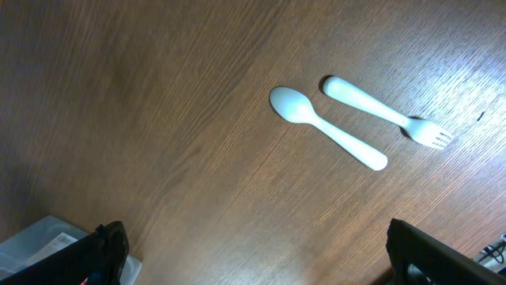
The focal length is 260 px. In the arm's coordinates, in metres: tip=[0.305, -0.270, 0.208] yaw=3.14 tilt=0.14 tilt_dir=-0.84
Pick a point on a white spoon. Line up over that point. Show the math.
White spoon: pixel (292, 106)
Where the gripper would land: (269, 112)
Gap right in the image ≈ 0.026 m
Gap up in the image ≈ 0.010 m
Image right, in the arm's axes = (cos(yaw), sin(yaw)) = (cos(3.14), sin(3.14)) = (-1.000, 0.002)
Image up, in the arm's axes = (-sin(yaw), cos(yaw)) = (-0.002, -1.000)
Move = gap right · image right + gap up · image up = 0.026 · (-1.000, 0.002) + 0.010 · (-0.002, -1.000) = (-0.026, -0.010) m
Target = tip + move = (0.305, -0.270) + (-0.026, -0.010) = (0.279, -0.280) m
Length of the move = √((-0.026)² + (-0.010)²) = 0.028 m
Lined up to begin with (within 0.02 m)? 0.028 ≥ 0.02, so no
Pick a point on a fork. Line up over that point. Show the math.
Fork: pixel (425, 133)
Where the gripper would land: (269, 112)
Gap right in the image ≈ 0.172 m
Gap up in the image ≈ -0.017 m
Image right, in the arm's axes = (cos(yaw), sin(yaw)) = (cos(3.14), sin(3.14)) = (-1.000, 0.002)
Image up, in the arm's axes = (-sin(yaw), cos(yaw)) = (-0.002, -1.000)
Move = gap right · image right + gap up · image up = 0.172 · (-1.000, 0.002) + (-0.017) · (-0.002, -1.000) = (-0.172, 0.017) m
Target = tip + move = (0.305, -0.270) + (-0.172, 0.017) = (0.133, -0.253) m
Length of the move = √((-0.172)² + 0.017²) = 0.173 m
Lined up to begin with (within 0.02 m)? 0.173 ≥ 0.02, so no
